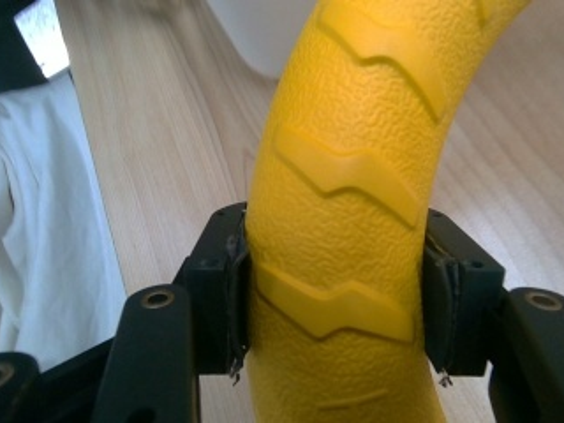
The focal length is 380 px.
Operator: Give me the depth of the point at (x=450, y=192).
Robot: ~193 mm.
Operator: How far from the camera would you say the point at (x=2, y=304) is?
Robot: ~292 mm.
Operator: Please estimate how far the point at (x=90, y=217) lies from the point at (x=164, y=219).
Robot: ~123 mm.
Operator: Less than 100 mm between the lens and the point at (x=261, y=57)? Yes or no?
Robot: No.
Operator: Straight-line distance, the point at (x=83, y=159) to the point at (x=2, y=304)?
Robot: ~135 mm.
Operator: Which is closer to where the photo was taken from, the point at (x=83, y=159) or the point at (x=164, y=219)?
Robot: The point at (x=164, y=219).
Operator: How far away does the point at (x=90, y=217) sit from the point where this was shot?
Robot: ~324 mm.
